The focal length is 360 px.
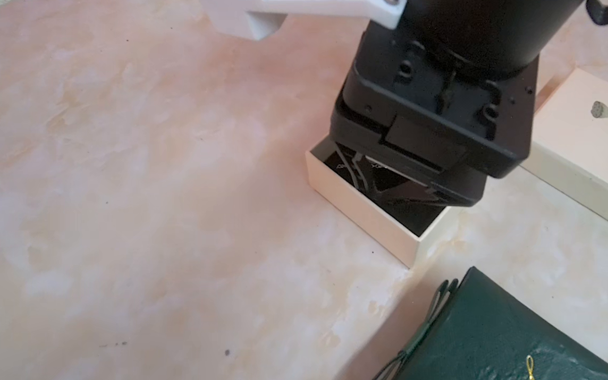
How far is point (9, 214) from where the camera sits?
25.9cm

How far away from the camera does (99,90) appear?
320 millimetres

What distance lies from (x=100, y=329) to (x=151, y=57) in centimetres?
22.0

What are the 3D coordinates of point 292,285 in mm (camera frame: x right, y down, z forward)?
(-5, 51, 203)

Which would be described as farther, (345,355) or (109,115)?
(109,115)

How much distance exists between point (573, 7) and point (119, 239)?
0.808 ft

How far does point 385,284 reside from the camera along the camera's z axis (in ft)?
0.638

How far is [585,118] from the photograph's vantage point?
21.2cm

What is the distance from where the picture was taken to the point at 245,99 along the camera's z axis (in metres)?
0.295

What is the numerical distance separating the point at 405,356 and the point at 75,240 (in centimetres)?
20.7

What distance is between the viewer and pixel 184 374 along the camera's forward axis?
0.608ft

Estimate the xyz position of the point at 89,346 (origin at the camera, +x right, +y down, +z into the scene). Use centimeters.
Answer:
(-10.8, 7.7, 20.2)

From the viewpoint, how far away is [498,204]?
0.212 metres

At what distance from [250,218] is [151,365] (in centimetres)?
8.9

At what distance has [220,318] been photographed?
0.653 feet

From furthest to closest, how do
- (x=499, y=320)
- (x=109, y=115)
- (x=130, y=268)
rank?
1. (x=109, y=115)
2. (x=130, y=268)
3. (x=499, y=320)

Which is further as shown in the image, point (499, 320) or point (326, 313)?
point (326, 313)

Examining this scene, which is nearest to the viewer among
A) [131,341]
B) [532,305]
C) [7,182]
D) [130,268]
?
[532,305]

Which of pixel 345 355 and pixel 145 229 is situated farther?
pixel 145 229

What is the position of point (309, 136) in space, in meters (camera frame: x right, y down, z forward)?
(0.007, -0.035, 0.265)

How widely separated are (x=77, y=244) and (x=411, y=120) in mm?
215

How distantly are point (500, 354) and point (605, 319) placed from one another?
0.087 meters

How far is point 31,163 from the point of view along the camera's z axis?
11.14 inches
